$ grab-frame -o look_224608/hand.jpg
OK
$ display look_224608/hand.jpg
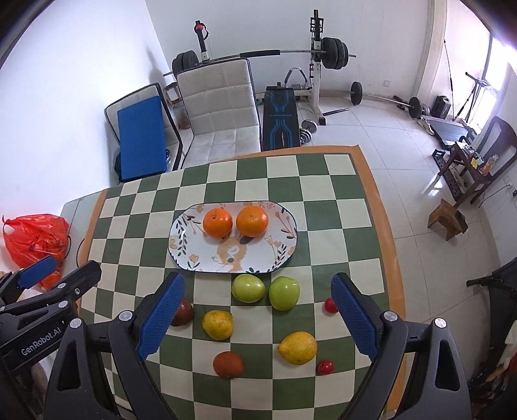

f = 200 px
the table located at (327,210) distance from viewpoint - 42.8cm
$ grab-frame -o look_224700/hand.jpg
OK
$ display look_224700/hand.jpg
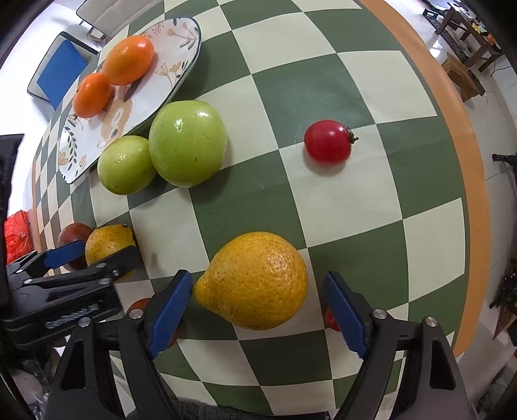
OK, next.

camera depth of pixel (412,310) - 12.3cm
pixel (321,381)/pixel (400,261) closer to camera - Pixel (400,261)
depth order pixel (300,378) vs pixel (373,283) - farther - Pixel (300,378)
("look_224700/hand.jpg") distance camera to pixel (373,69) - 11.1cm
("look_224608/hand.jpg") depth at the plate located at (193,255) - 40.6cm
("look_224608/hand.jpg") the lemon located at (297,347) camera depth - 26.4cm
